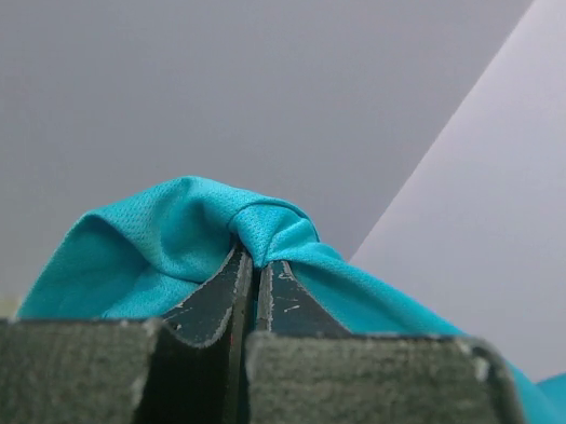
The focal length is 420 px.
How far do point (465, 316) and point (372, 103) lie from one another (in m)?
0.465

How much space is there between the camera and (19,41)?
18.59 inches

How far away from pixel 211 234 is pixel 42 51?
470mm

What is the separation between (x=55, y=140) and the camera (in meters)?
0.564

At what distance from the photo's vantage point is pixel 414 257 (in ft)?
3.156

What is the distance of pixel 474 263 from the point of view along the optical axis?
85.3 cm

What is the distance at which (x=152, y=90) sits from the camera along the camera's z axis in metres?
0.578

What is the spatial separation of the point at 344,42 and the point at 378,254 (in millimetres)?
542

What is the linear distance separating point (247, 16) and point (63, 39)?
23.8 centimetres

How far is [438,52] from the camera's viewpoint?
2.549 ft

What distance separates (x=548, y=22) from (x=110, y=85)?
2.630ft

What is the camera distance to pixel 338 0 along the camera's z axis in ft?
2.037

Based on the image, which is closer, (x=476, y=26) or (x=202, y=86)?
(x=202, y=86)

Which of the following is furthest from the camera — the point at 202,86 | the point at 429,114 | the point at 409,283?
the point at 409,283

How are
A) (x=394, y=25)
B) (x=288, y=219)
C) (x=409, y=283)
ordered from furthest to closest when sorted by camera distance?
(x=409, y=283), (x=394, y=25), (x=288, y=219)

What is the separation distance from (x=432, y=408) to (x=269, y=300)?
0.064 meters

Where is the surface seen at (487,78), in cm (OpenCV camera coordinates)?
(43.0, -28.1, 87.5)

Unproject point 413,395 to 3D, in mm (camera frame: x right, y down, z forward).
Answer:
(9, 13, 31)

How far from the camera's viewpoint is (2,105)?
507 mm

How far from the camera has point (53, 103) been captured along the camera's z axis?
0.531 meters

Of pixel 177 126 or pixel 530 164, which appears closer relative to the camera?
pixel 177 126

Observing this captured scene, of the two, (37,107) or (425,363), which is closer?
(425,363)

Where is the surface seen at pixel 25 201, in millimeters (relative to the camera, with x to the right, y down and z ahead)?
(-370, -16, 599)
